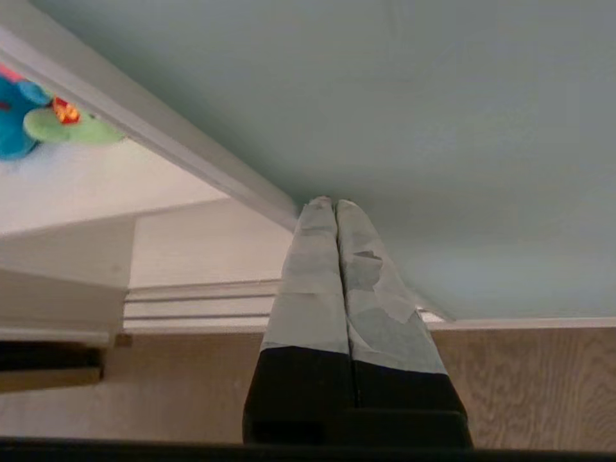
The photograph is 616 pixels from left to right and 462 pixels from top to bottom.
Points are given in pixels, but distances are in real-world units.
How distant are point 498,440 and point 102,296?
901 millimetres

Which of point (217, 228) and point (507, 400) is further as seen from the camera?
point (217, 228)

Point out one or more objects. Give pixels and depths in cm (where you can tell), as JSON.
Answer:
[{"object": "sliding wardrobe door", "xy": [458, 128]}, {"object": "white shelf", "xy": [60, 186], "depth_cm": 50.7}]

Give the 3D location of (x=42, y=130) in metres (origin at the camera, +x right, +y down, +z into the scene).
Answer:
(-0.296, -0.112, 0.445)

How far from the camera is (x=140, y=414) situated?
3.381ft

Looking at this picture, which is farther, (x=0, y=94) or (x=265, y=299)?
(x=265, y=299)

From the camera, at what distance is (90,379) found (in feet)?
3.476

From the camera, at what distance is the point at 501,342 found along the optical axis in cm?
78.4

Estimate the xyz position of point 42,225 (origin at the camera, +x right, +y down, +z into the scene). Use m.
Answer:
(-0.332, -0.007, 0.499)

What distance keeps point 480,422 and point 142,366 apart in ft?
2.671

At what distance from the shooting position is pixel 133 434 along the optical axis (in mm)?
1018

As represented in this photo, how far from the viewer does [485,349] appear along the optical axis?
79.1cm

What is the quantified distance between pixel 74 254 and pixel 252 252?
39.9cm

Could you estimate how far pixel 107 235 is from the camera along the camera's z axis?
98.9 cm

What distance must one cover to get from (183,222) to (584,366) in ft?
2.914

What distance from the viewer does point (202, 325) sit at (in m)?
0.950

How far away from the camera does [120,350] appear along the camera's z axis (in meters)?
1.105

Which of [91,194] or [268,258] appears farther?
[268,258]
